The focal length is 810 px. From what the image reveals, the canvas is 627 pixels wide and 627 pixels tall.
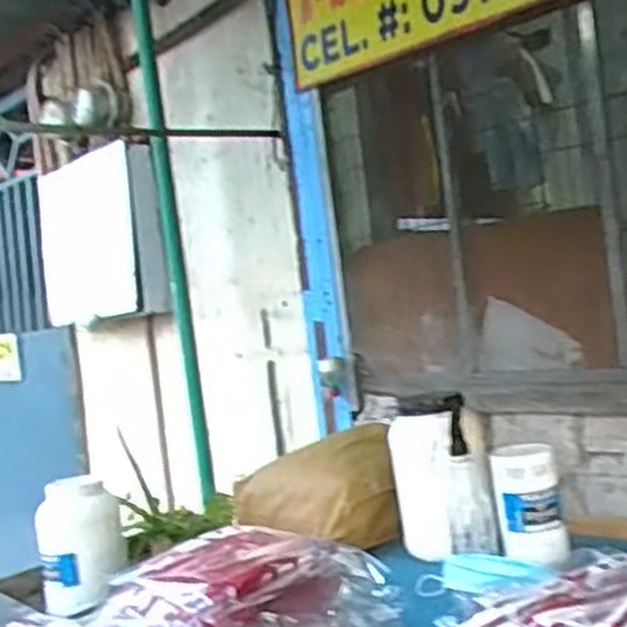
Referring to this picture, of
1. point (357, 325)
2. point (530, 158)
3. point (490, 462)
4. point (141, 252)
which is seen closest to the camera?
point (490, 462)

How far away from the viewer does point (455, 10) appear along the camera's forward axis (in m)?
1.729

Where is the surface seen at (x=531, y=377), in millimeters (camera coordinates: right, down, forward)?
(455, 132, 1679)

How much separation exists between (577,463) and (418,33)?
0.992m

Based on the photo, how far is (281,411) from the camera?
235.2cm

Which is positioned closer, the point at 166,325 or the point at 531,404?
the point at 531,404

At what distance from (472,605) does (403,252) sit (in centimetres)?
115.4

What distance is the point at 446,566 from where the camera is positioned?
47.30 inches

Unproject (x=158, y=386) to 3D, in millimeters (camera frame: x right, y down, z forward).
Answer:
(-549, 258, 2870)

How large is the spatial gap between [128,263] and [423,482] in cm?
168.9

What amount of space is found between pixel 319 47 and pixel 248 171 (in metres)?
0.480

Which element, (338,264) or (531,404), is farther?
(338,264)

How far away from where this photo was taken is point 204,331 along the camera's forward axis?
2497 millimetres

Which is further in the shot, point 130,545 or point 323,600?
point 130,545

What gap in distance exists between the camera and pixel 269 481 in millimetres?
1558

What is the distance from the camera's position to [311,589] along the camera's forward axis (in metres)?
1.057

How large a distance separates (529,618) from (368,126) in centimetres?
158.0

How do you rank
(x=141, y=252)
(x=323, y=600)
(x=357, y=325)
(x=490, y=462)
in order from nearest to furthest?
(x=323, y=600) → (x=490, y=462) → (x=357, y=325) → (x=141, y=252)

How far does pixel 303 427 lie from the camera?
2323 millimetres

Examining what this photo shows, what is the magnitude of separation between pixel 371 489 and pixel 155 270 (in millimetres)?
1508

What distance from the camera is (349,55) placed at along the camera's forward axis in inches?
76.23

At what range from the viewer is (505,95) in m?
1.728

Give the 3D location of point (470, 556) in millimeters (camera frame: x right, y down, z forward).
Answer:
(233, 361, 1206)
